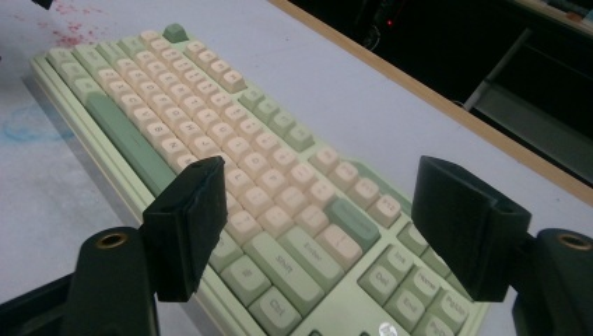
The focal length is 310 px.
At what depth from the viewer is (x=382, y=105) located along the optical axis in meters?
0.382

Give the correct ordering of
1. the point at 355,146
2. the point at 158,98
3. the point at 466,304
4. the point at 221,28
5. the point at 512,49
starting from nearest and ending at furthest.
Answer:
the point at 466,304 → the point at 158,98 → the point at 355,146 → the point at 221,28 → the point at 512,49

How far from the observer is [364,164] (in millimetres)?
244

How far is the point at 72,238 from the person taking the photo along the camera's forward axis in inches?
6.97

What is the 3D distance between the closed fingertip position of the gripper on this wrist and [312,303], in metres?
0.080

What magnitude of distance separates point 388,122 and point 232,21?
0.878 ft

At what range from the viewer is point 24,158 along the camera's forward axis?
0.673ft

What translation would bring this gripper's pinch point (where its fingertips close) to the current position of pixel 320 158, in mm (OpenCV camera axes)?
(10, -13, 114)

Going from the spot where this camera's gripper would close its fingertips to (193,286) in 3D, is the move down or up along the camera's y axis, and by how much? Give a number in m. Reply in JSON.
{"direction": "down", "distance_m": 0.022}

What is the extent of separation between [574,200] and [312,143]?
325mm

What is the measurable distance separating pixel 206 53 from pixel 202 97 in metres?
0.058

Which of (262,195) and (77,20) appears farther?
(77,20)

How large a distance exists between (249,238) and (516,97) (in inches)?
64.55

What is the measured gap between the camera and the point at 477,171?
335 mm

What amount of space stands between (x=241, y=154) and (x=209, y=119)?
0.042m

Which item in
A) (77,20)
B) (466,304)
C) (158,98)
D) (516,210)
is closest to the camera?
(516,210)

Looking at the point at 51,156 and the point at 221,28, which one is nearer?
the point at 51,156

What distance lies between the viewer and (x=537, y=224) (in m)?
0.300

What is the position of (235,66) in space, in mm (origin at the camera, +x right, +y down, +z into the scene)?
(-71, -119, 358)

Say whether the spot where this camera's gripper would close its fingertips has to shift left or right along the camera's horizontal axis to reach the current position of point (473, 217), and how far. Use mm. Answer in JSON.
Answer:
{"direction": "right", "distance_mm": 35}

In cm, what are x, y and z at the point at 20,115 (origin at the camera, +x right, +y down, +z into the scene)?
(-20.9, -4.0, 22.9)

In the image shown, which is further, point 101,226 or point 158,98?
point 158,98

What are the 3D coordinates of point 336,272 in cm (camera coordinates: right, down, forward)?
(2.3, 5.9, 17.2)

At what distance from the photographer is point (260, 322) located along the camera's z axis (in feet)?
0.496

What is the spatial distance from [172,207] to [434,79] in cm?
181.7

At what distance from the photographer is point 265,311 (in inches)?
5.89

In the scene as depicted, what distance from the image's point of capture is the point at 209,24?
0.415 metres
